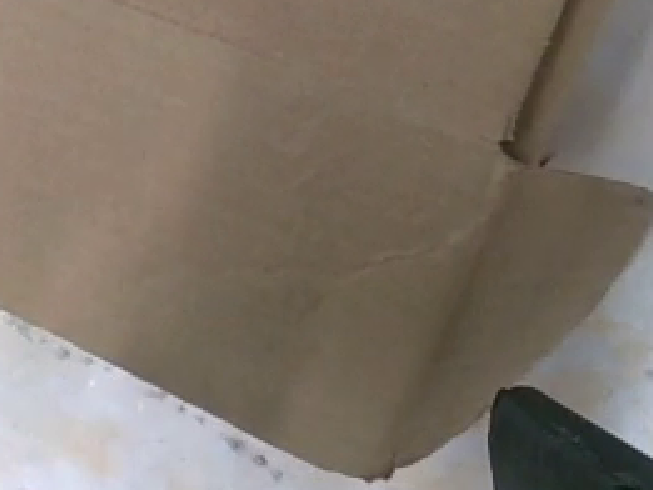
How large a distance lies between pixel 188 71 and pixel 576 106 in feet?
0.305

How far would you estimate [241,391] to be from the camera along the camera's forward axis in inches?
6.40

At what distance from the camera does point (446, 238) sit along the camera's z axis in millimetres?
149

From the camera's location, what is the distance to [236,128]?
0.155 metres

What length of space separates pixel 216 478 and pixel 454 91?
12.4cm

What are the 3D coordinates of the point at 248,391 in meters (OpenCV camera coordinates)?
(-0.013, 0.024, 0.162)

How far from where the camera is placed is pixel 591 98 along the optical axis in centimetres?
21.0

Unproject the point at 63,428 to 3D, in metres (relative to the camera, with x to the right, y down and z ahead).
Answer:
(-0.065, 0.046, 0.238)

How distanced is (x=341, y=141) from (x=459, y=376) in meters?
0.043

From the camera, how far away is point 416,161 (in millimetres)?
148

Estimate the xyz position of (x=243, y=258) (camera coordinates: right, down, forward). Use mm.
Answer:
(-13, 2, 158)

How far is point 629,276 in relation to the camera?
210mm

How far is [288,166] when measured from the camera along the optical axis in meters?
0.153

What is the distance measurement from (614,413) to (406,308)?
81 millimetres

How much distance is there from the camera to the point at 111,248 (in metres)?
0.164

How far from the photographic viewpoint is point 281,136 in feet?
0.502

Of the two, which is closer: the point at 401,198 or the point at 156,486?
the point at 401,198

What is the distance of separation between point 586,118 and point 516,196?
70 mm

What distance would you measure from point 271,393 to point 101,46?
0.063 m

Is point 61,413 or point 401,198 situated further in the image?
point 61,413
